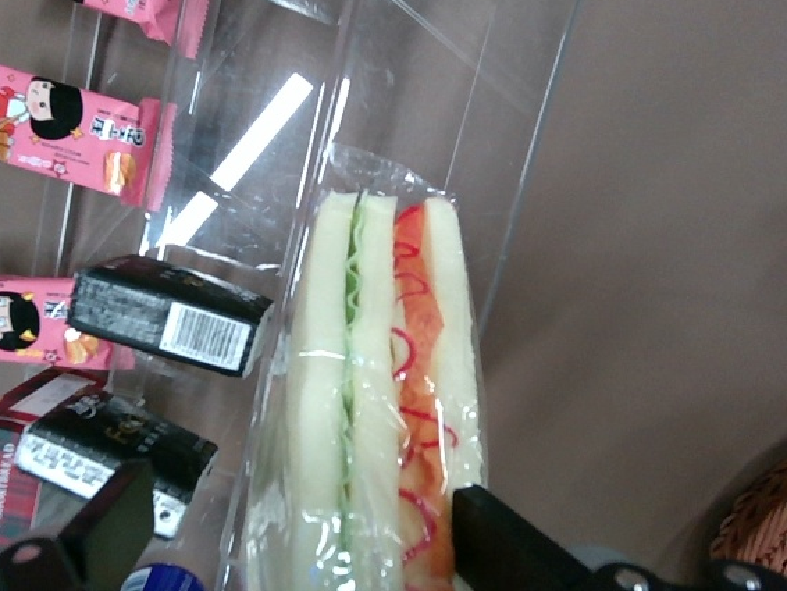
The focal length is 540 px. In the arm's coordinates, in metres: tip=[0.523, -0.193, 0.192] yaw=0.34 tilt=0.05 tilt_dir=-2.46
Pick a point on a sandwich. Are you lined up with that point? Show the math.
Sandwich: at (377, 405)
Spot straight below the gripper: (314, 464)
Error right in the image ≈ 0.018 m
Error up in the image ≈ 0.022 m
Image right, in the arm's axes = (cos(yaw), sin(yaw)) = (cos(0.34), sin(0.34)) = (0.943, 0.333)
Image up, in the arm's axes = (-sin(yaw), cos(yaw)) = (-0.333, 0.943)
Move = error right * image right + error up * image up = 0.018 * (0.943, 0.333) + 0.022 * (-0.333, 0.943) = (0.010, 0.027) m
Target = tip + move = (0.523, -0.193) + (0.010, 0.027) = (0.533, -0.166) m
Length of the move = sqrt(0.010^2 + 0.027^2) = 0.029 m
Lined up (within 0.02 m)? 0.029 >= 0.02, so no
